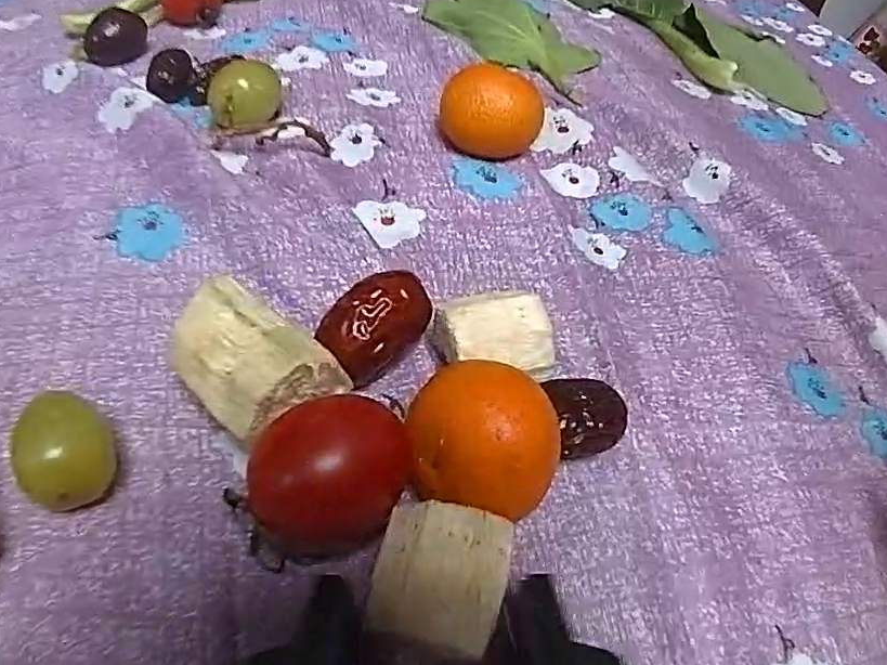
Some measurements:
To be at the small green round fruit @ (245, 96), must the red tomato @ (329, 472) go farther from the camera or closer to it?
farther

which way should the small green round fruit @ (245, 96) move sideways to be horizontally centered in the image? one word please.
right

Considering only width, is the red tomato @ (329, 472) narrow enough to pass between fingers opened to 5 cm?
yes

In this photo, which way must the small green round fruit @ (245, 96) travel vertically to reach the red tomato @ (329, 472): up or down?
down

